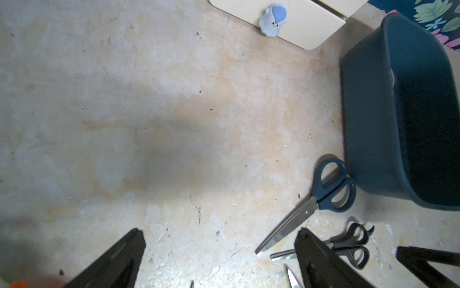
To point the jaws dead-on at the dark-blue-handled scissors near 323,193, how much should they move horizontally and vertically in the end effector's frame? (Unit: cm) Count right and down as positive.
(12.8, 5.6)
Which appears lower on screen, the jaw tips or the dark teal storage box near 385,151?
the jaw tips
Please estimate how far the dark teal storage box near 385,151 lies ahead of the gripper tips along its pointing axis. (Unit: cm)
10.3
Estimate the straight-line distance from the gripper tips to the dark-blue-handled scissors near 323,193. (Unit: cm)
16.9
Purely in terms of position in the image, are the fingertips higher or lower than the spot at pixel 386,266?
higher
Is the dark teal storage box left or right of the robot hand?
right
